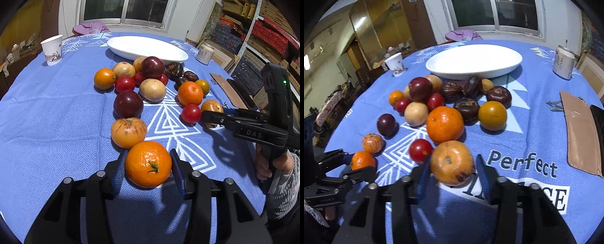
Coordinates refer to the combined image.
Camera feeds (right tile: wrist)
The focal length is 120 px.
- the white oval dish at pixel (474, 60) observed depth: 0.30 m
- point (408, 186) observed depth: 0.07 m
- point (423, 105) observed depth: 0.18 m
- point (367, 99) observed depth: 0.33 m
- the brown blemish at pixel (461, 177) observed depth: 0.10 m
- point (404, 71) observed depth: 0.39 m
